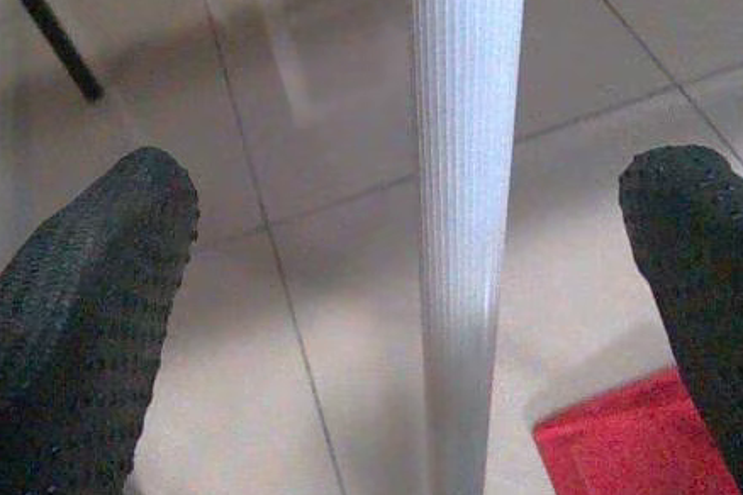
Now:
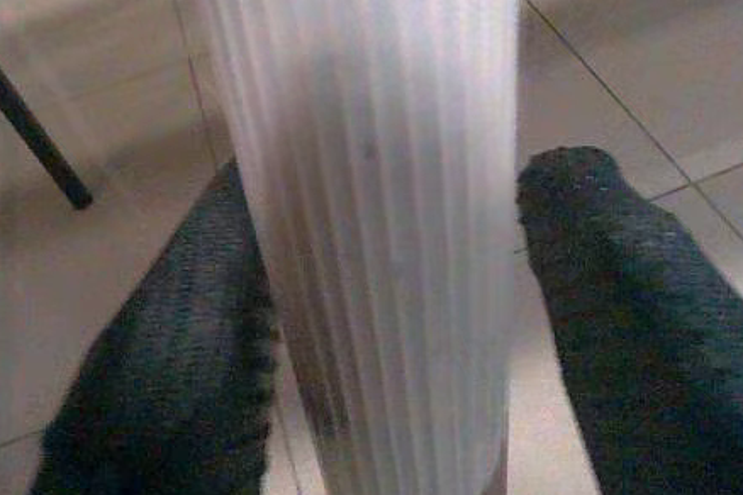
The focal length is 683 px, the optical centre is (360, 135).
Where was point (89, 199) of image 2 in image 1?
[100, 90]
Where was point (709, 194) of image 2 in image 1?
[695, 98]
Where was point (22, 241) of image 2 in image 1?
[37, 130]
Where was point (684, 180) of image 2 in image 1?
[672, 85]
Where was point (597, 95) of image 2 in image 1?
[594, 4]
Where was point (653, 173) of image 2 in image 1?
[644, 78]
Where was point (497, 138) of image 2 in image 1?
on the gripper
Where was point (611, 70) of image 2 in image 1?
out of view
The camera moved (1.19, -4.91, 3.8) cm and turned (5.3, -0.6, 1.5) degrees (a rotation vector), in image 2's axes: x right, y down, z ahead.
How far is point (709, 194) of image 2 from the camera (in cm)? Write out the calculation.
Match in image 1: (695, 98)
Lens distortion: small
Corrected for the turn = (695, 98) rotated by (-5.3, 0.6, -1.5) degrees = (703, 152)
Shift in y = 152 - 194 = -42 px
Pixels from centre = 152 - 135 = 17 px
Depth = (focal length × move down - pixels from centre × move ahead) / shift = (683 × (-4.91) - 17 × 3.8) / (-42) = (-3353.53 - 64.6) / (-42) = -3418.13 / (-42) = 81.4 cm
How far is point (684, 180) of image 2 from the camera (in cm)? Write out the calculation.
Match in image 1: (672, 85)
Lens distortion: small
Corrected for the turn = (672, 85) rotated by (-5.3, 0.6, -1.5) degrees = (679, 140)
Shift in y = 140 - 180 = -40 px
Pixels from centre = 140 - 135 = 5 px
Depth = (focal length × move down - pixels from centre × move ahead) / shift = (683 × (-4.91) - 5 × 3.8) / (-40) = (-3353.53 - 19) / (-40) = -3372.53 / (-40) = 84.3 cm
